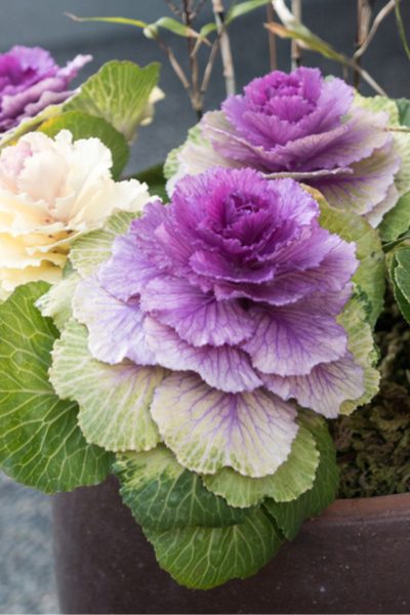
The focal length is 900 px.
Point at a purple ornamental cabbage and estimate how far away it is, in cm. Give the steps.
Location: (228, 316)
Opposite edges: (203, 174), (261, 476)
Span in the image = √((261 − 203)² + (476 − 174)²) = 308 px
Real span ≈ 19.8 cm
Distance from the camera = focal length × real span / span in the image = 900 × 19.8 / 308 = 57.9 cm
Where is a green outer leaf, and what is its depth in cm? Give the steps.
Location: (216, 550)
Opposite edges: (158, 560), (282, 540)
Span in the image = √((282 − 158)² + (560 − 540)²) = 126 px
Real span ≈ 8.5 cm
Distance from the camera = focal length × real span / span in the image = 900 × 8.5 / 126 = 60.7 cm
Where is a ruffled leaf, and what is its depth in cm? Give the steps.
Location: (223, 426)
Opposite edges: (151, 407), (291, 444)
Span in the image = √((291 − 151)² + (444 − 407)²) = 145 px
Real span ≈ 9.3 cm
Distance from the camera = focal length × real span / span in the image = 900 × 9.3 / 145 = 57.7 cm
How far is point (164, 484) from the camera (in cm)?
58.9
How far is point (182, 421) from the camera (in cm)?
57.4
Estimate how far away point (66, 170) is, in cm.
71.7
